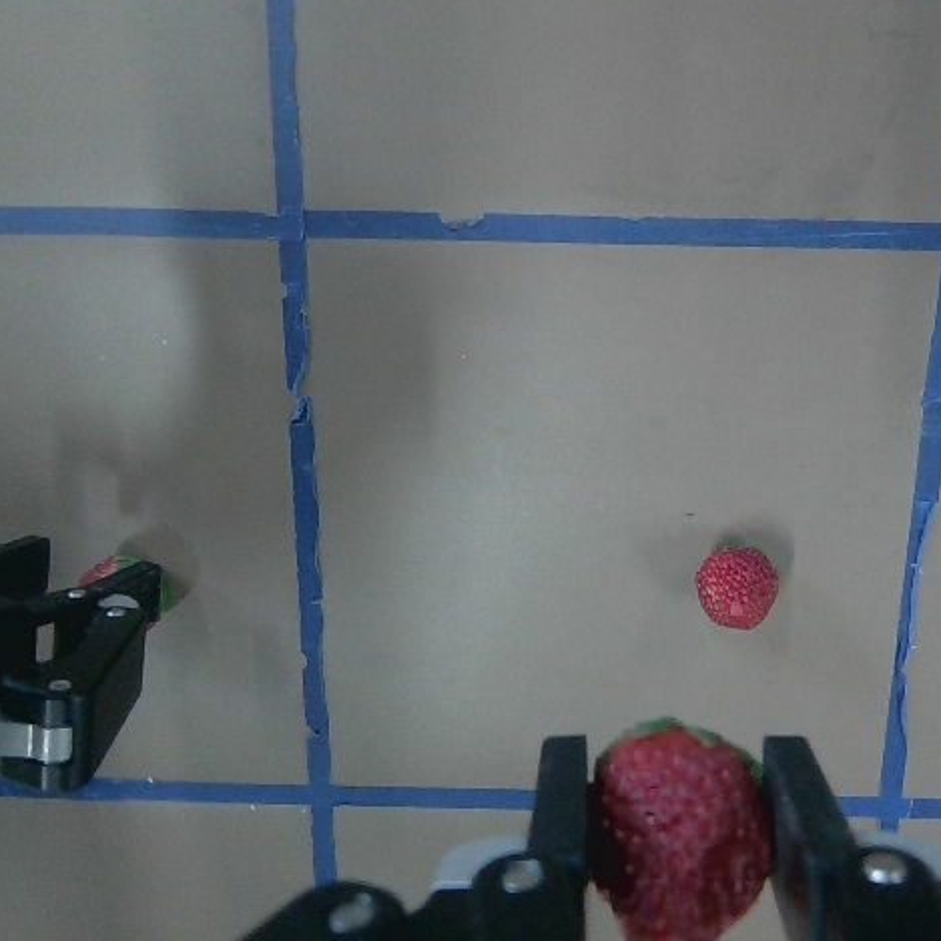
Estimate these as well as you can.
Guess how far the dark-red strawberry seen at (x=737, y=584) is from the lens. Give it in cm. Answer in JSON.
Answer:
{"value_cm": 34.3}
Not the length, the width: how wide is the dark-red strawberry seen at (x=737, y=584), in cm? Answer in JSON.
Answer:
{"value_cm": 3.0}
